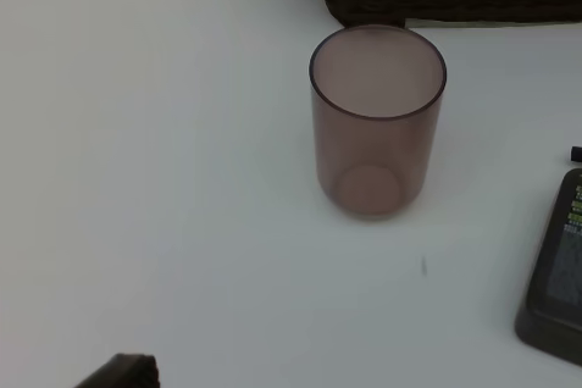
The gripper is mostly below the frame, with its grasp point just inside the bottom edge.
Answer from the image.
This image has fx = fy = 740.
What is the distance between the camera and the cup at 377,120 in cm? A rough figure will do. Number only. 35
